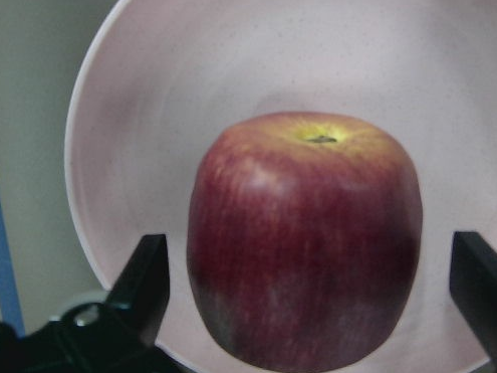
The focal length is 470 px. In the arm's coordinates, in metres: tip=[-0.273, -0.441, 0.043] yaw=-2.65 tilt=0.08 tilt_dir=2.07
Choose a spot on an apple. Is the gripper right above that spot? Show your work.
Apple: at (304, 216)
Spot straight below the gripper: (308, 246)
Error right in the picture ≈ -0.003 m
Error up in the picture ≈ 0.026 m
Picture right, in the arm's axes = (cos(yaw), sin(yaw)) = (cos(-2.65), sin(-2.65)) = (-0.882, -0.472)
Picture up, in the arm's axes = (-sin(yaw), cos(yaw)) = (0.472, -0.882)
Move = error right · picture right + error up · picture up = -0.003 · (-0.882, -0.472) + 0.026 · (0.472, -0.882) = (0.015, -0.022) m
New position = tip + move = (-0.273, -0.441) + (0.015, -0.022) = (-0.258, -0.463) m
Length of the move = √(0.015² + (-0.022)²) = 0.027 m
Lined up (within 0.02 m)? 0.027 ≥ 0.02, so no
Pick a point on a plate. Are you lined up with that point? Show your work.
Plate: at (390, 10)
Spot straight below the gripper: (308, 246)
Error right in the picture ≈ 0.030 m
Error up in the picture ≈ 0.076 m
Picture right, in the arm's axes = (cos(yaw), sin(yaw)) = (cos(-2.65), sin(-2.65)) = (-0.882, -0.472)
Picture up, in the arm's axes = (-sin(yaw), cos(yaw)) = (0.472, -0.882)
Move = error right · picture right + error up · picture up = 0.030 · (-0.882, -0.472) + 0.076 · (0.472, -0.882) = (0.009, -0.081) m
New position = tip + move = (-0.273, -0.441) + (0.009, -0.081) = (-0.264, -0.522) m
Length of the move = √(0.009² + (-0.081)²) = 0.081 m
Lined up (within 0.02 m)? 0.081 ≥ 0.02, so no
